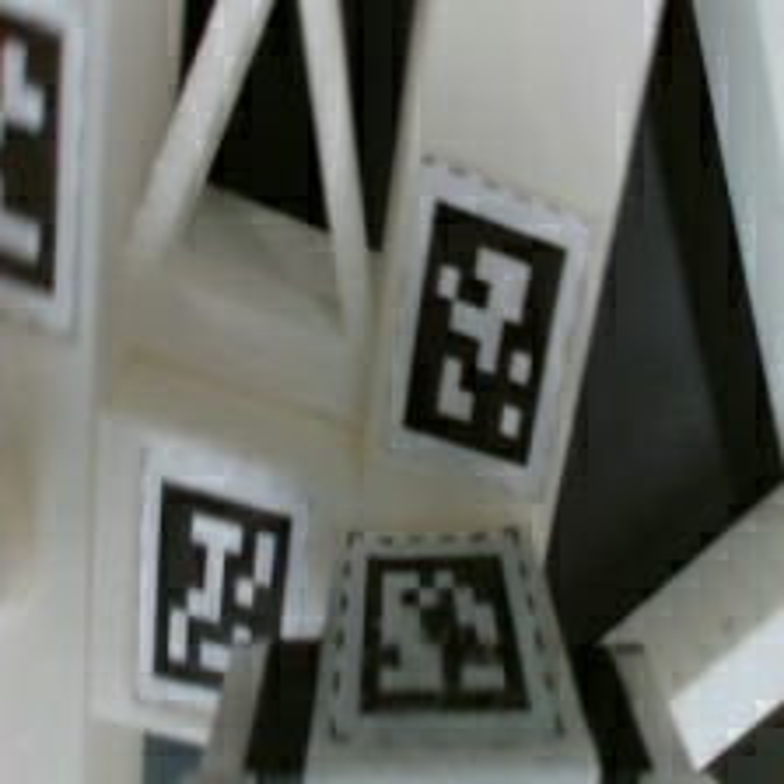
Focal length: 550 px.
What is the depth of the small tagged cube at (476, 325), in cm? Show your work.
Real span ≈ 2.4 cm
Edges: (405, 312), (563, 342)
Span in pixels = √((563 - 405)² + (342 - 312)²) = 161 px
Distance from the camera = focal length · real span / span in pixels = 550 · 2.4 / 161 = 8.2 cm
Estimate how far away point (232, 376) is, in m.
0.089
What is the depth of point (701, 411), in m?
0.194
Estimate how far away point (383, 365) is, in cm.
8.2
